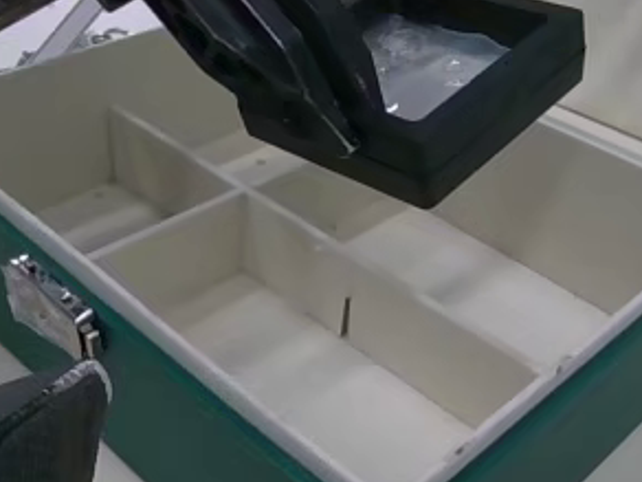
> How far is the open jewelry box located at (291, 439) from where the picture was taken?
About 175 mm
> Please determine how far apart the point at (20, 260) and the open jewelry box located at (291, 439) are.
About 98 mm
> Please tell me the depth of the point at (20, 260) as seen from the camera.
About 231 mm
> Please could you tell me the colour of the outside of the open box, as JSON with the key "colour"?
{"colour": "green"}
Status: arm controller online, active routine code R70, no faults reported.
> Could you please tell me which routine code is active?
R70
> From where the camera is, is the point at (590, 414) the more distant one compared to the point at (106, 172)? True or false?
False
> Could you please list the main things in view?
Divided box, metal clasp, black gripper parts
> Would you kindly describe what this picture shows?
A robot gripper's black parts are seen above an open box whose pale interior is split into compartments by dividers.
